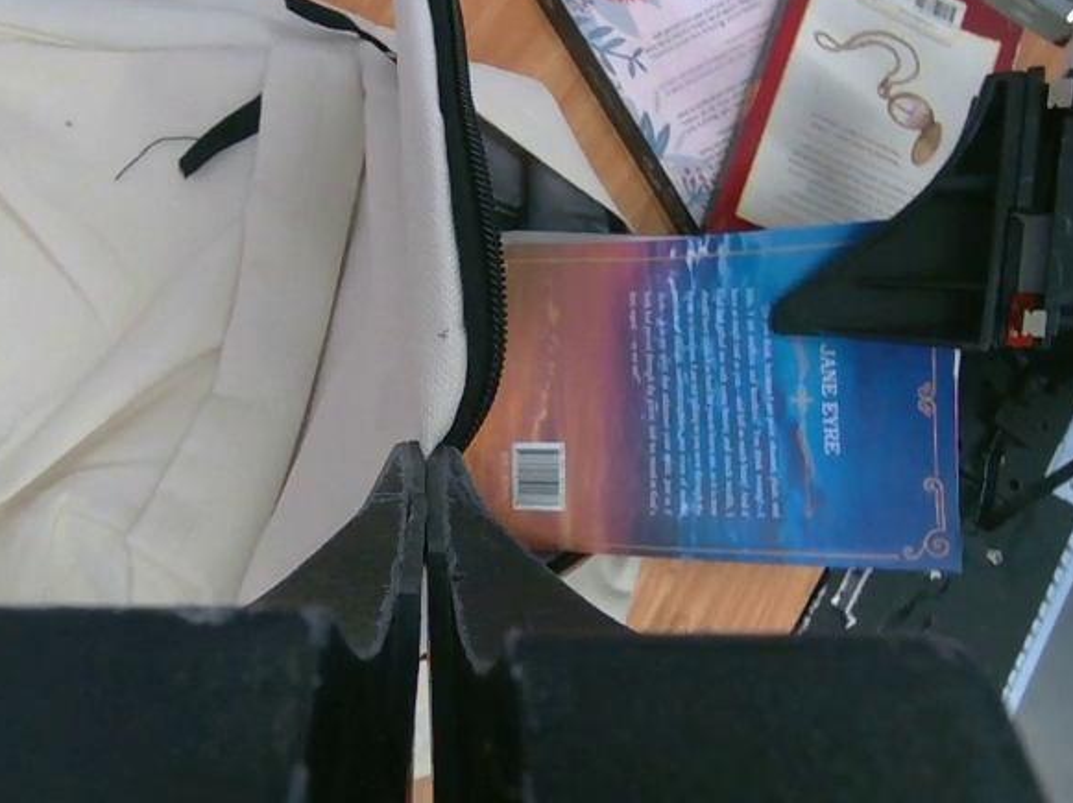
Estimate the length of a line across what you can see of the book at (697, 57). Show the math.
Physical span ≈ 11.2 cm
Endpoints: (606, 112), (774, 12)
Span in pixels = √((774 − 606)² + (112 − 12)²) = 196 px
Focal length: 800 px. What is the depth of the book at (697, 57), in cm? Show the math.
Depth = focal length × physical span ÷ span in pixels = 800 × 11.2 ÷ 196 = 45.7 cm
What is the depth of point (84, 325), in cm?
34.3
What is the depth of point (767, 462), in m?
0.338
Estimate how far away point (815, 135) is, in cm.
41.4
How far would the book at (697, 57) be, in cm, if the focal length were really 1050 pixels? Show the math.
Depth = focal length × physical span ÷ span in pixels = 1050 × 11.2 ÷ 196 = 60.0 cm
